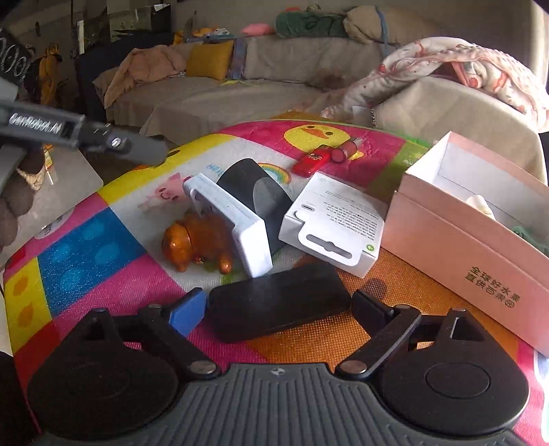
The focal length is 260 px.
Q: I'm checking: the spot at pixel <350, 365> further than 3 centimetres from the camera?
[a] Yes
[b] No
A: a
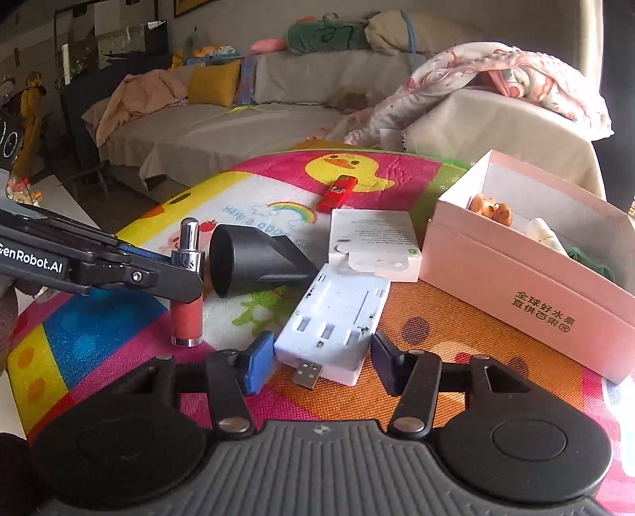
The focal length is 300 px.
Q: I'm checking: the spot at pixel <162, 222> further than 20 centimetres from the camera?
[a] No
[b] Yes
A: b
